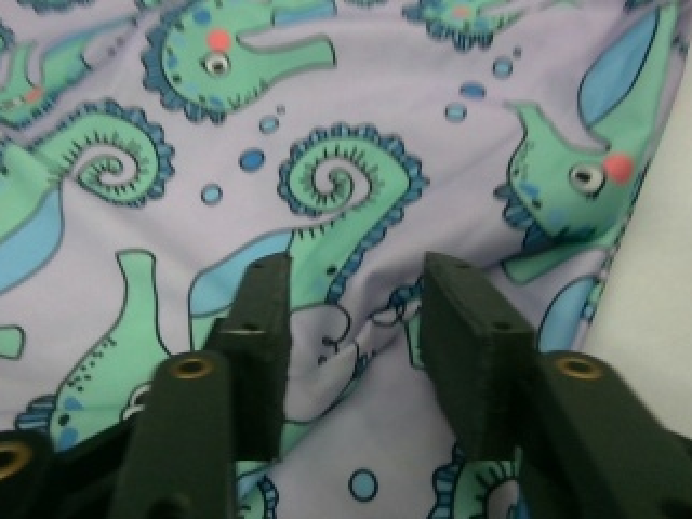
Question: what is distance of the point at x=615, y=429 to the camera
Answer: ~2.3 inches.

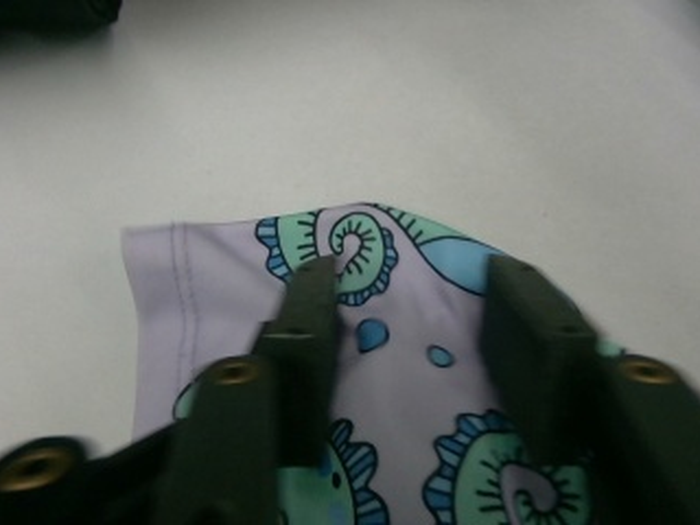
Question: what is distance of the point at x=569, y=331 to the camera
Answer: ~2.8 inches.

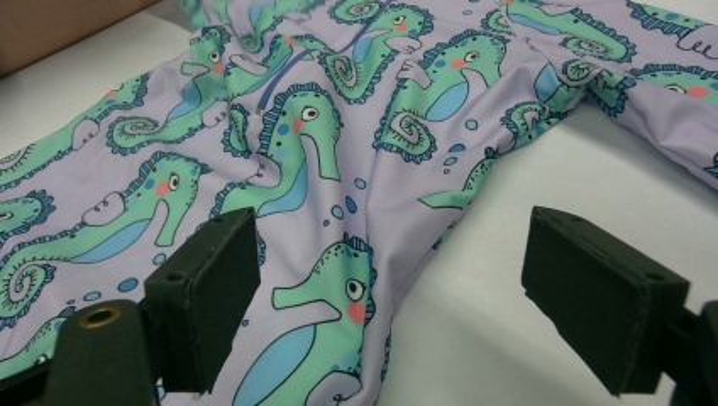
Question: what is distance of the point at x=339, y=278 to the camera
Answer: ~5.8 inches.

